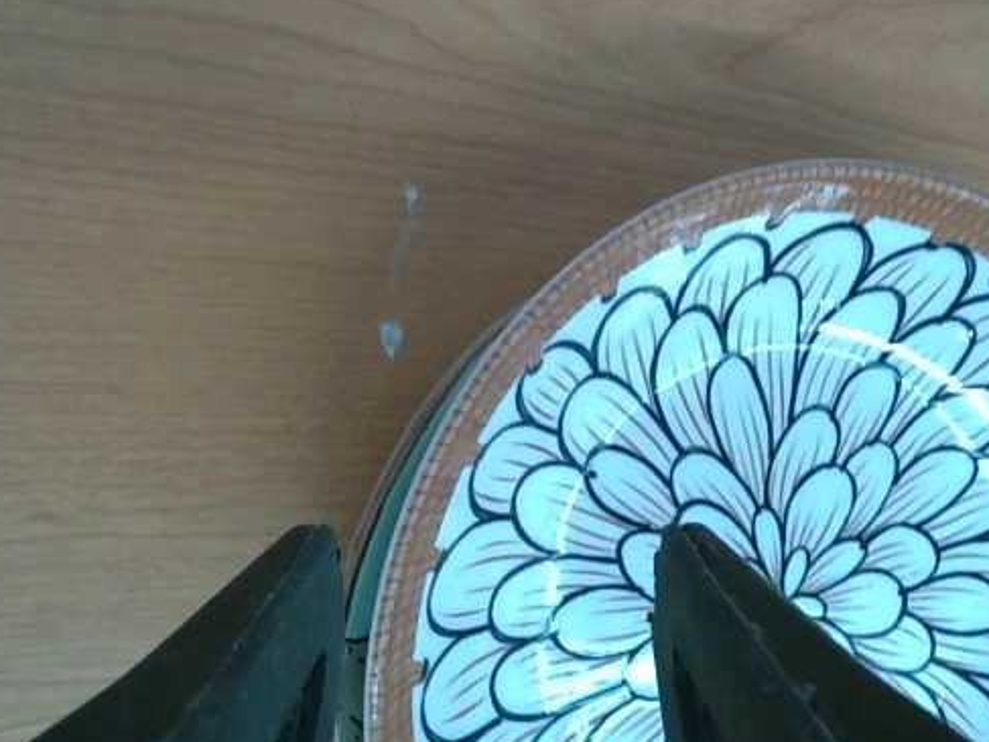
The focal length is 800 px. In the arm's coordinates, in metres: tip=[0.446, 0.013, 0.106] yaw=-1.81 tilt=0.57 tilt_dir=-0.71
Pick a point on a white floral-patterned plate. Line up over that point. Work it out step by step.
White floral-patterned plate: pixel (837, 362)
Where the gripper would land: (417, 494)
Offset right in the image ≈ 0.110 m
Offset up in the image ≈ 0.022 m
Image right, in the arm's axes = (cos(yaw), sin(yaw)) = (cos(-1.81), sin(-1.81)) = (-0.237, -0.972)
Image up, in the arm's axes = (-sin(yaw), cos(yaw)) = (0.972, -0.237)
Move = offset right × image right + offset up × image up = 0.110 × (-0.237, -0.972) + 0.022 × (0.972, -0.237) = (-0.005, -0.112) m
Goal = tip + move = (0.446, 0.013) + (-0.005, -0.112) = (0.441, -0.099) m
Length of the move = √((-0.005)² + (-0.112)²) = 0.112 m
Lined up before the move (within 0.02 m)? 0.112 ≥ 0.02, so no
